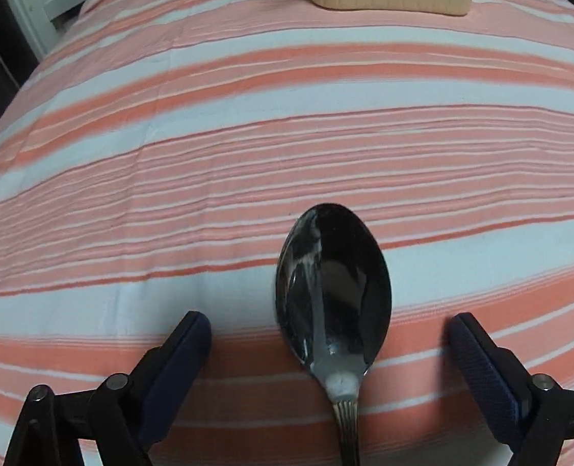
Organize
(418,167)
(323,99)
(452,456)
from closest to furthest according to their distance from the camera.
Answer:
1. (452,456)
2. (418,167)
3. (323,99)

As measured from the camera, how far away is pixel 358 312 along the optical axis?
94mm

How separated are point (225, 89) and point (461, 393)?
20.1 centimetres

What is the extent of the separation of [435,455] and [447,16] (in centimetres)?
32.4

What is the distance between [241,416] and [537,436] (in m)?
0.10

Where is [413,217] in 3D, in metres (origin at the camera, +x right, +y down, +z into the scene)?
(0.054, -0.006, 0.126)

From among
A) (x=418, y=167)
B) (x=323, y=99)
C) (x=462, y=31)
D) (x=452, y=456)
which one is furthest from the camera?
(x=462, y=31)

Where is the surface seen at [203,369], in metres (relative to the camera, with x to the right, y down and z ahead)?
(-0.033, 0.052, 0.110)

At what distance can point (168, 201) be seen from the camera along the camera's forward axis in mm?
147

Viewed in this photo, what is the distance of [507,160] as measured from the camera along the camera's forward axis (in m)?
0.13

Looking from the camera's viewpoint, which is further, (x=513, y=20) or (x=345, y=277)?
(x=513, y=20)

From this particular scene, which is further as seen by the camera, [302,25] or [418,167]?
[302,25]

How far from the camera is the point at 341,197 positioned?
135mm

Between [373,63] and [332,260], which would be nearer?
[332,260]

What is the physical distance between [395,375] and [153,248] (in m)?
0.12

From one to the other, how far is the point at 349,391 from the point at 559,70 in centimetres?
30.1

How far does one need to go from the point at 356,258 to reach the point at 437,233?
4.6cm

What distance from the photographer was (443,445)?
0.08 metres

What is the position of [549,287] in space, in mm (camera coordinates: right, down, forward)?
(114, 25, 101)

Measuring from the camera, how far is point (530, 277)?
0.345 feet

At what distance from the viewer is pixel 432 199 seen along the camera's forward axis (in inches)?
5.09

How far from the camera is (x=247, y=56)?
0.20 meters

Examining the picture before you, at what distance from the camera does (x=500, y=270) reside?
11.0 cm
